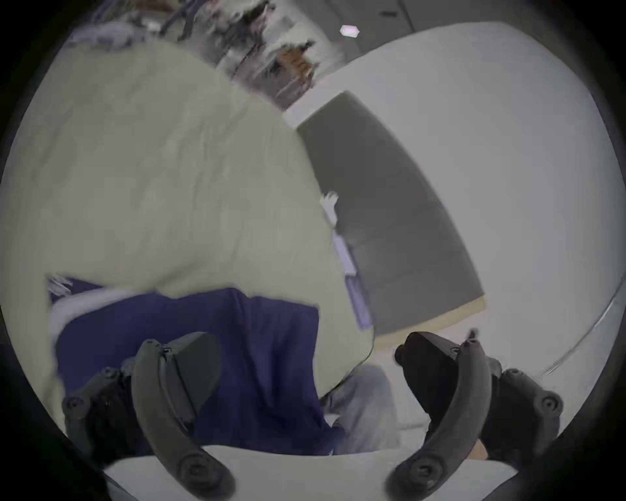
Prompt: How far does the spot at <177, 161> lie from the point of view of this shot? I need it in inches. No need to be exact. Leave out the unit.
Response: 10

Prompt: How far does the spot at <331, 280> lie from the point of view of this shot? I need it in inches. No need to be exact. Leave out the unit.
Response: 20

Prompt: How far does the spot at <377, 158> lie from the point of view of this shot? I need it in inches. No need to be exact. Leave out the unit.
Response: 25

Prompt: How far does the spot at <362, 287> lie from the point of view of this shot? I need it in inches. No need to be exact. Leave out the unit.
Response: 24

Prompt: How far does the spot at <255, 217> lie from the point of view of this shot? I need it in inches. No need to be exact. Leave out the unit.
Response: 15

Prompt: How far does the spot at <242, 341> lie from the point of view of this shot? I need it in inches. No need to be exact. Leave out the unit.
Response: 9

